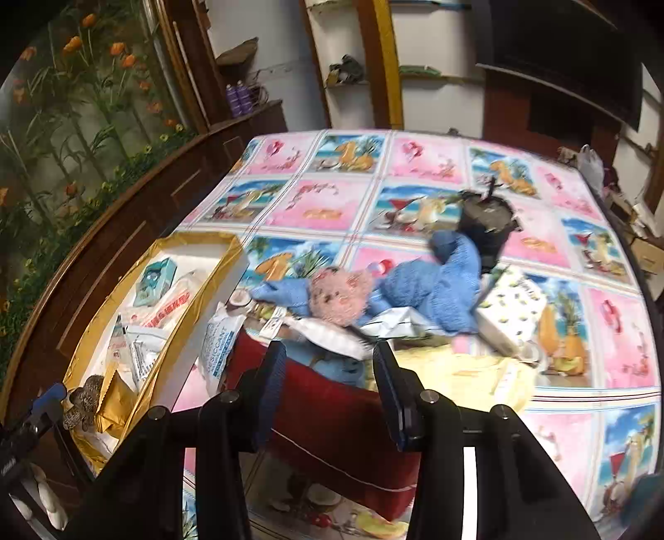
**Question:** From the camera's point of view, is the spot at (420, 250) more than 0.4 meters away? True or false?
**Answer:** false

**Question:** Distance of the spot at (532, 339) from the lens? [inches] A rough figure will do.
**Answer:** 7 inches

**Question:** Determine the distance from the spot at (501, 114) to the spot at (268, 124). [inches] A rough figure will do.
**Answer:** 55 inches

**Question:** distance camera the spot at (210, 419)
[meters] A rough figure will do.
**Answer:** 0.06 meters

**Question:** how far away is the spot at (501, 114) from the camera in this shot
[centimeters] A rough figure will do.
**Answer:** 96 centimeters

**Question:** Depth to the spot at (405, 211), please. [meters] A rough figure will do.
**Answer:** 0.31 meters

